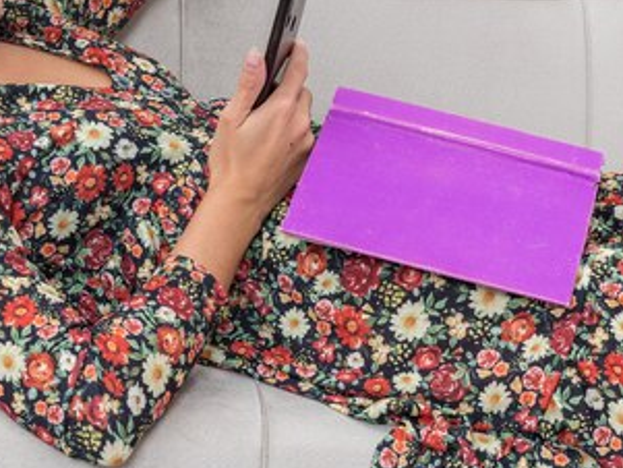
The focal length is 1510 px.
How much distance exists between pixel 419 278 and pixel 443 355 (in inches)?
2.9

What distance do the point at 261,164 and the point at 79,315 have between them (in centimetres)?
23

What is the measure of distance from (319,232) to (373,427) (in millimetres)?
179

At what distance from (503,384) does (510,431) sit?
0.14ft

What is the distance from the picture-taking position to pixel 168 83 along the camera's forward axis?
1.60 m

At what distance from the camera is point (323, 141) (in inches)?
56.4

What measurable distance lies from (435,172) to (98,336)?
38 centimetres

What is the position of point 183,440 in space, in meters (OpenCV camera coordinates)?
(-0.11, 0.17, 1.28)

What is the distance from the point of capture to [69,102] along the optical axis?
145 cm

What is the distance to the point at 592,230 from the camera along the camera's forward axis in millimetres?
1561

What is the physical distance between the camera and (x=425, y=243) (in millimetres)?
1378

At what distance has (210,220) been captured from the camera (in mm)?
1340

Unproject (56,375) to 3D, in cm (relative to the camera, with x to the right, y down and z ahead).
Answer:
(-20, 11, 120)

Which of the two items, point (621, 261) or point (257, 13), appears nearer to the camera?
point (621, 261)

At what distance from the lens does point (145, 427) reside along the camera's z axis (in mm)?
1239

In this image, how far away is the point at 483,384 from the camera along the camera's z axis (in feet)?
4.47

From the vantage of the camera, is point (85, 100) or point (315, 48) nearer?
point (85, 100)

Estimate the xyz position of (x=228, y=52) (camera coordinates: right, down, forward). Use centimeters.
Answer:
(-10, -21, 176)

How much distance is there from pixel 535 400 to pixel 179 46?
25.5 inches

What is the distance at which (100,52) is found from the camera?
1.56 metres
